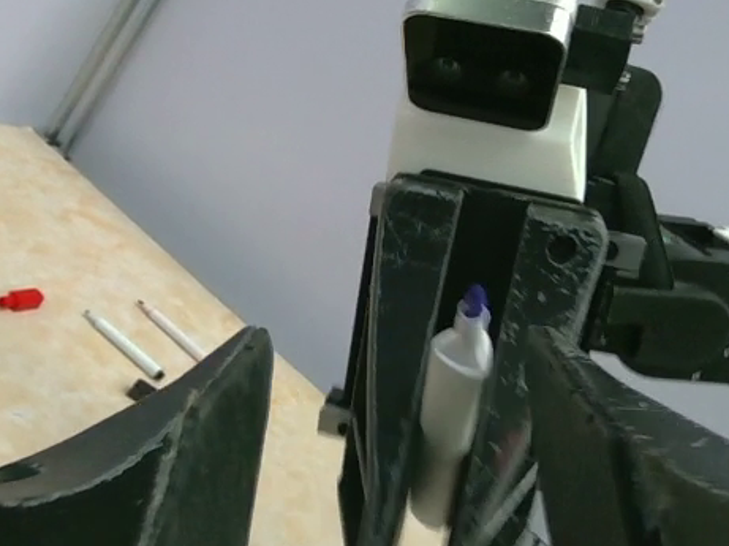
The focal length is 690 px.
**Which way to the small purple pen cap at pixel 476,299 from the tool tip, left or right?**
right

**The small purple pen cap at pixel 476,299 is how far from the camera (cm)?**
around 17 centimeters

